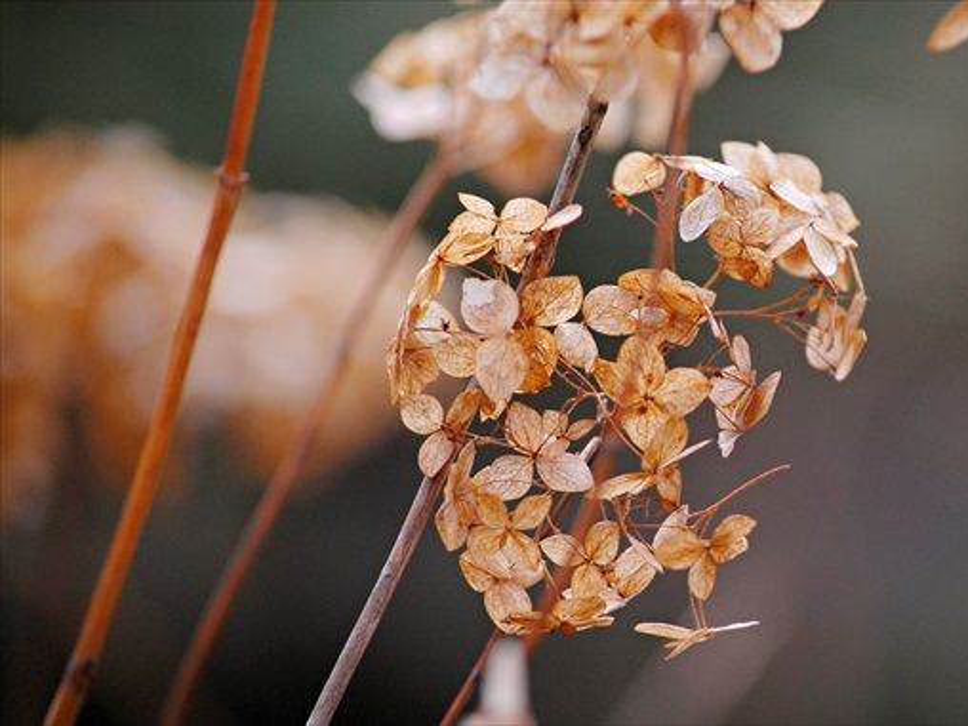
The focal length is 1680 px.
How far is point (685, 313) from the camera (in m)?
0.356
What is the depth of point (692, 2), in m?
0.332
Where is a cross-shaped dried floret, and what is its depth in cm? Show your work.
Location: (650, 307)
Edges: (584, 307), (711, 307)
Span in the image = 711 - 584 = 127 px
Physical span ~ 2.7 cm
Depth = focal length * physical span / span in the image = 1680 * 2.7 / 127 = 35.7 cm
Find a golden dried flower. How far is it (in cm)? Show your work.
Location: (740, 397)
Edges: (726, 456), (744, 338)
Span in the image = sqrt((744 - 726)**2 + (456 - 338)**2) = 119 px
Physical span ~ 2.6 cm
Depth = focal length * physical span / span in the image = 1680 * 2.6 / 119 = 36.7 cm
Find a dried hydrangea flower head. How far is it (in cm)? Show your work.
Location: (614, 387)
Edges: (462, 566), (805, 159)
Span in the image = sqrt((805 - 462)**2 + (566 - 159)**2) = 532 px
Physical span ~ 11.5 cm
Depth = focal length * physical span / span in the image = 1680 * 11.5 / 532 = 36.3 cm
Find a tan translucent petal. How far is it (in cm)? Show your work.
Location: (502, 366)
Edges: (496, 403), (505, 336)
Span in the image = sqrt((505 - 496)**2 + (403 - 336)**2) = 68 px
Physical span ~ 1.4 cm
Depth = focal length * physical span / span in the image = 1680 * 1.4 / 68 = 34.6 cm
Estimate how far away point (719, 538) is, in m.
0.373
